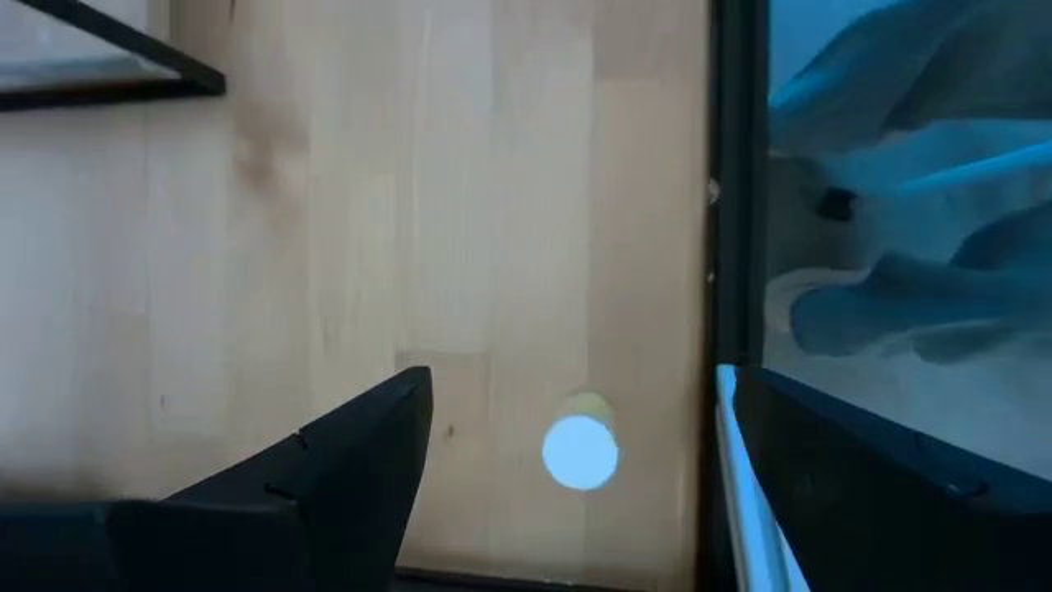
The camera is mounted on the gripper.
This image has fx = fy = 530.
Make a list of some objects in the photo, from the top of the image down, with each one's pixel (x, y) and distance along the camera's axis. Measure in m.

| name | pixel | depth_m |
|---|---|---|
| black metal frame | [740, 28] | 0.233 |
| black metal frame | [196, 78] | 0.256 |

